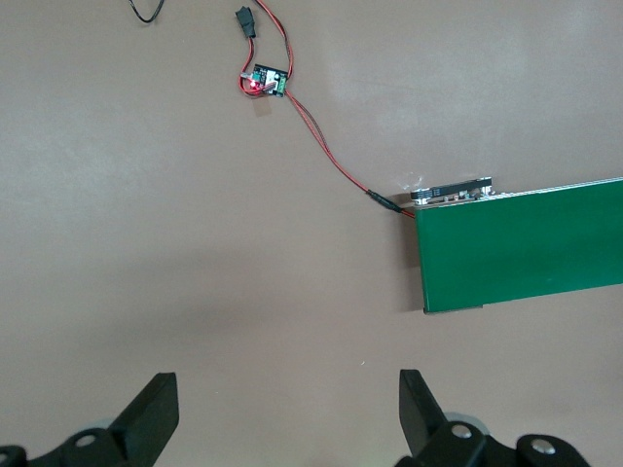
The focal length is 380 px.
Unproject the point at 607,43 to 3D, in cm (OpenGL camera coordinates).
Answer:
(41.9, 27.8, -53.6)

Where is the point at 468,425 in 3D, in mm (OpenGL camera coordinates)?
(44, -54, -108)

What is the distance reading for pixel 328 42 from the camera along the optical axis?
1.757 ft

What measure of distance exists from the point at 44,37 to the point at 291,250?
18.35 inches

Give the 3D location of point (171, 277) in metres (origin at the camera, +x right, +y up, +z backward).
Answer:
(-0.226, -0.063, -0.596)

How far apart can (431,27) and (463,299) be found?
38.8 cm

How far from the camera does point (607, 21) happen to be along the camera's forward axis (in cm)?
53.1

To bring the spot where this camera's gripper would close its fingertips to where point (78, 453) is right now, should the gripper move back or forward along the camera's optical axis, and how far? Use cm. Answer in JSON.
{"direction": "back", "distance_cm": 6.7}

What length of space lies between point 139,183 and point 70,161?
0.108 metres

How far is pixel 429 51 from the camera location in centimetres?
53.8

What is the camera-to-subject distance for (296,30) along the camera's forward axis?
53.2cm

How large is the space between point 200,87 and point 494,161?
1.479 feet

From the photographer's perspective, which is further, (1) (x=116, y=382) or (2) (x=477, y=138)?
(1) (x=116, y=382)

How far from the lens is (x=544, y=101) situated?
550mm

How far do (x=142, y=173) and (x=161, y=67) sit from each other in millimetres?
156

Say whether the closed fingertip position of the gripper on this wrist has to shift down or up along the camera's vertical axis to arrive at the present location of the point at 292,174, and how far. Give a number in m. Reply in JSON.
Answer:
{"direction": "up", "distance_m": 0.157}

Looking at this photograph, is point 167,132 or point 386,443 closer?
point 167,132

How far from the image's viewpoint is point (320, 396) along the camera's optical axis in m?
0.634

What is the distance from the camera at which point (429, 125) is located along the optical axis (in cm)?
55.6

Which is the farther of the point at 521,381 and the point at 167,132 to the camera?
the point at 521,381

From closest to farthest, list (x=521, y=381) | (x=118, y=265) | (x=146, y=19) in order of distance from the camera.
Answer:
(x=146, y=19)
(x=118, y=265)
(x=521, y=381)

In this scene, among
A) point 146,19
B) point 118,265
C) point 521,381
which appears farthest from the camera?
point 521,381

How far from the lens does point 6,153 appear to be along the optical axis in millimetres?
561

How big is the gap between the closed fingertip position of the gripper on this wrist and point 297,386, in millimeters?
504

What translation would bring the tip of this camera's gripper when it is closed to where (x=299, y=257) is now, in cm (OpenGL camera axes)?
(-1.4, 3.2, -42.7)

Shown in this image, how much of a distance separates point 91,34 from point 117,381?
1.772ft

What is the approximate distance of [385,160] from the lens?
1.854 ft
